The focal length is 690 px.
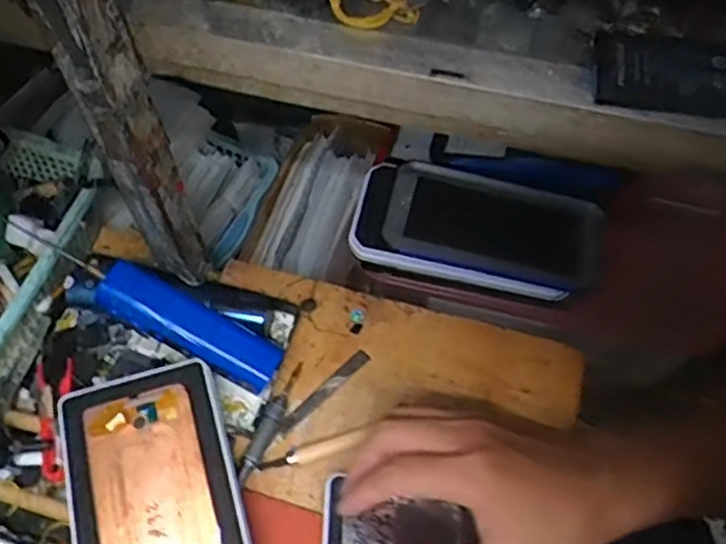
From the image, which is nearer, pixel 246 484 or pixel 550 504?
pixel 550 504

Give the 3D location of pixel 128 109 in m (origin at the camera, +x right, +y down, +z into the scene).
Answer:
(-0.132, -0.091, 0.382)

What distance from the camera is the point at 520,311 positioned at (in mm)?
558

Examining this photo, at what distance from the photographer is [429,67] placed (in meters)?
0.339

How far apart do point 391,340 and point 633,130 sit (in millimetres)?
250

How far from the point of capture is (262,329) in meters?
0.501

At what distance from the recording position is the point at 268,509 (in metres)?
0.453

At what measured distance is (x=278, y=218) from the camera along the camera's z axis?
669 mm

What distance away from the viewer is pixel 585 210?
1.828ft

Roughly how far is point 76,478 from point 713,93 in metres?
0.411

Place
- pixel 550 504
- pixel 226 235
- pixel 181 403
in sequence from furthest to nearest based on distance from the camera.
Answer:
pixel 226 235
pixel 181 403
pixel 550 504

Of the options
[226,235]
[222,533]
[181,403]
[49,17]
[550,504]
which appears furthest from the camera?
[226,235]

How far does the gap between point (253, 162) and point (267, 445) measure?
1.165 ft

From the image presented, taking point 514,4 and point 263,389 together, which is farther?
point 263,389

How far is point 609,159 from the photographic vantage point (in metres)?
0.344

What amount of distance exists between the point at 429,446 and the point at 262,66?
0.223 m

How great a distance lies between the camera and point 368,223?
1.791ft

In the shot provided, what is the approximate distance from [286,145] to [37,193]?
32.4 cm

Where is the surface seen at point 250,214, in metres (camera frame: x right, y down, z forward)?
(-0.117, -0.060, 0.710)

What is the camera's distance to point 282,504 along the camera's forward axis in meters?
0.455

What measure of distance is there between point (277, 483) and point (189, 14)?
298 millimetres

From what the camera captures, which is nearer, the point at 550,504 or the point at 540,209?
the point at 550,504

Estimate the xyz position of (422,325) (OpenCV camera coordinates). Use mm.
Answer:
(44, 40, 518)
